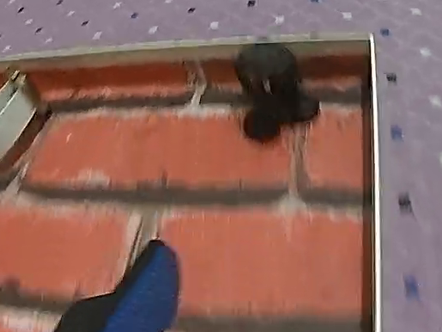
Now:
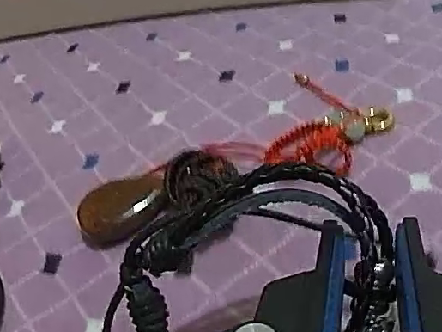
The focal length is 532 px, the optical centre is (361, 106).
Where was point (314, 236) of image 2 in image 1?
out of view
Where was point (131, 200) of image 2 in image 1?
out of view
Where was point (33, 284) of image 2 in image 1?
out of view
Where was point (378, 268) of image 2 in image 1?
out of view
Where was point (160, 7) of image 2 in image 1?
out of view
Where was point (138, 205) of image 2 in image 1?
out of view
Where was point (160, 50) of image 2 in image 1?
out of view
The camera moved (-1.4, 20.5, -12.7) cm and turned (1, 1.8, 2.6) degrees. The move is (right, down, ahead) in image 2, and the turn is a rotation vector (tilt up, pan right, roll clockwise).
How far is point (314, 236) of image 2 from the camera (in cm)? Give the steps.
In image 1: out of view, so can't triangulate
Depth ≈ 16.4 cm
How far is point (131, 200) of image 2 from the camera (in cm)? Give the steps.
In image 1: out of view, so can't triangulate
Depth ≈ 17.2 cm
